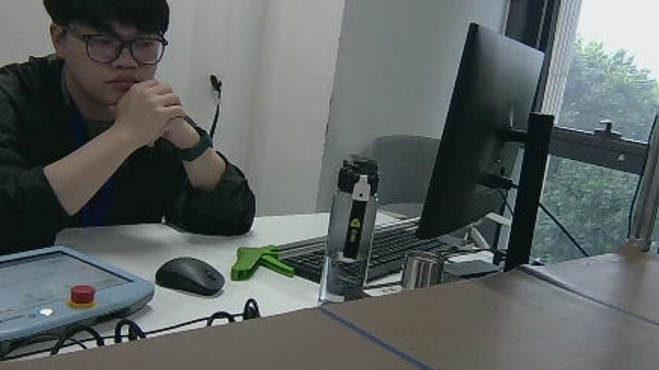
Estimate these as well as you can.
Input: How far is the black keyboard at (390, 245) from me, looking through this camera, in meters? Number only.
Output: 1.449
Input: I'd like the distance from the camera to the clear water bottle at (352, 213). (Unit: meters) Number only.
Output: 1.032
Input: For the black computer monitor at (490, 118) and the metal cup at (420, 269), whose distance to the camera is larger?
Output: black computer monitor
